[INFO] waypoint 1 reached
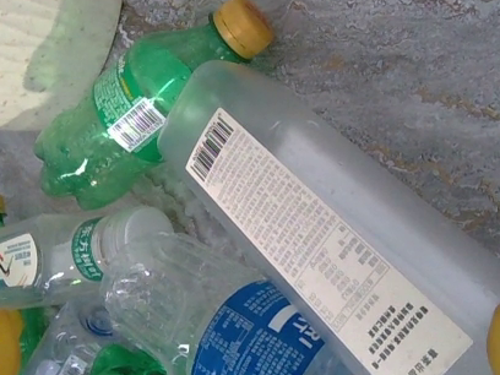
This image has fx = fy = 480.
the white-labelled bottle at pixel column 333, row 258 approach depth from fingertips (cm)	6
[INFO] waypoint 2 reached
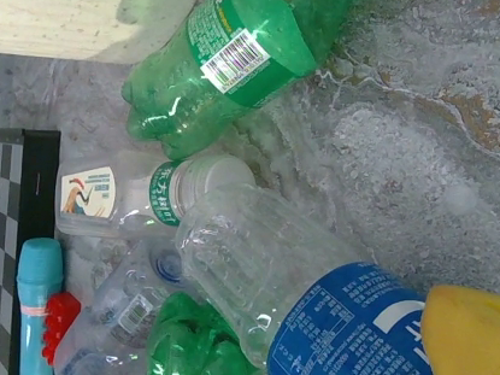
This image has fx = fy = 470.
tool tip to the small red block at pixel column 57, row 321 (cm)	41
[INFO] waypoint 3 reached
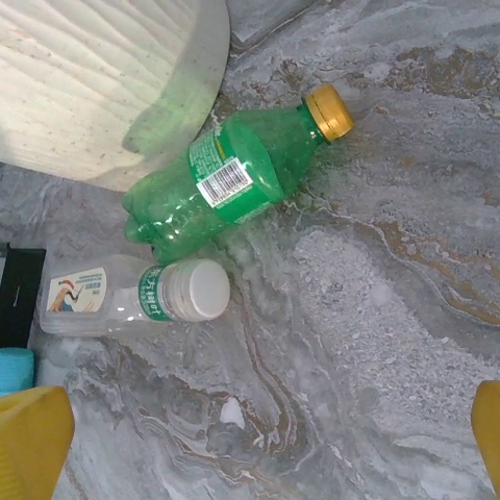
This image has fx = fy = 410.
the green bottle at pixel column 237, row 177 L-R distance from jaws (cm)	left by 2
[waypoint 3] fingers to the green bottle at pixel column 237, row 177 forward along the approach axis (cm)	16
